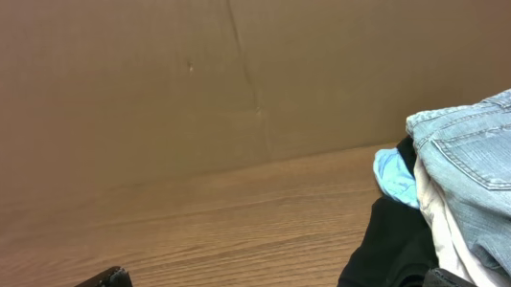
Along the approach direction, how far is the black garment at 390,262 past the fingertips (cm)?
17.9 centimetres
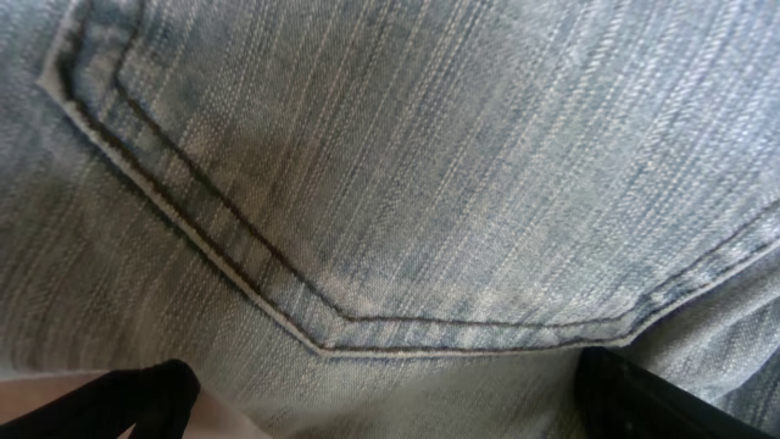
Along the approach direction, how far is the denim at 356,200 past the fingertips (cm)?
0.9 centimetres
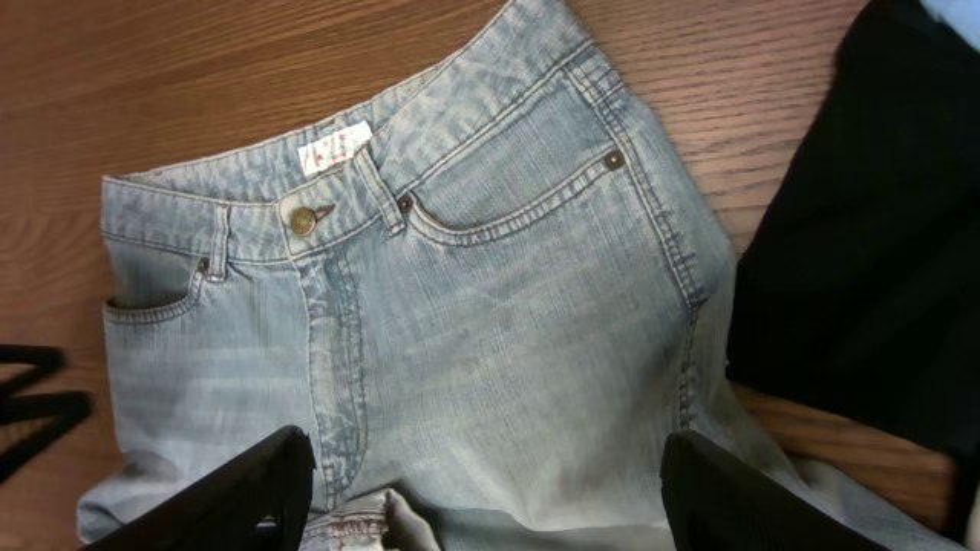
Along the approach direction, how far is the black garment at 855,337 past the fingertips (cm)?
10.5 centimetres
